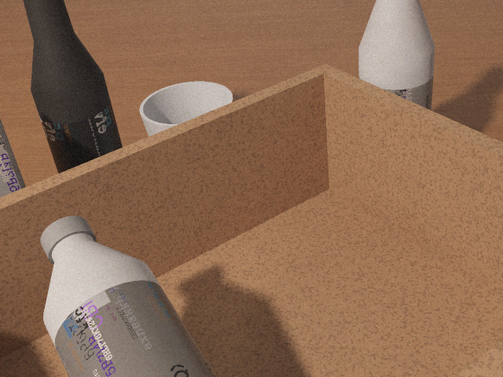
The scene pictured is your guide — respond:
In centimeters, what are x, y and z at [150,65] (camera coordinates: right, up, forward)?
(-13.8, 16.9, 89.0)

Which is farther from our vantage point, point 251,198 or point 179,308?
point 251,198

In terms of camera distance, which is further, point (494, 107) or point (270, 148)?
point (494, 107)

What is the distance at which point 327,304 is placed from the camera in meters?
0.484

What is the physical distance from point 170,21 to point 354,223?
590 millimetres

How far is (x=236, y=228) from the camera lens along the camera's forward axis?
1.829 feet

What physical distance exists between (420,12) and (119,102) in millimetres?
429

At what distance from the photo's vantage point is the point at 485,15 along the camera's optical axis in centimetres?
90.8

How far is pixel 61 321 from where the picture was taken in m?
0.335

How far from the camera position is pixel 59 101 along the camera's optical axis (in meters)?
0.513

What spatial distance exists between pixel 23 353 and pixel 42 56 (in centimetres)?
22.5

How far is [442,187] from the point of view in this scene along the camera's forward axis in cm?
47.2

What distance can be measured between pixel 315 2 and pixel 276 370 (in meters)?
0.722

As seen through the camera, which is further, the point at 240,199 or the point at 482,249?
the point at 240,199

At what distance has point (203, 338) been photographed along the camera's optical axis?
469mm

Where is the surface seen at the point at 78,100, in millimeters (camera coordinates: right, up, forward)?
(-138, 70, 516)

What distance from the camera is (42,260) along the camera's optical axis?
460 mm
